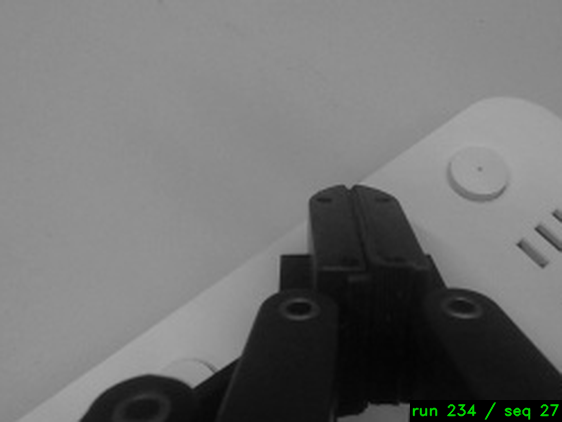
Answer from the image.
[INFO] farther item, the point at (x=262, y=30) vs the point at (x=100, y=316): point at (x=262, y=30)
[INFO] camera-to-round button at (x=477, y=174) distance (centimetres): 11.5
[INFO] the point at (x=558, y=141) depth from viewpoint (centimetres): 12.2
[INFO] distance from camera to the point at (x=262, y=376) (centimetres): 5.8
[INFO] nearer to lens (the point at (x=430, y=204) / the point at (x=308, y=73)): point at (x=430, y=204)
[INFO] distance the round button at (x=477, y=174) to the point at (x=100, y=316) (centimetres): 10.4
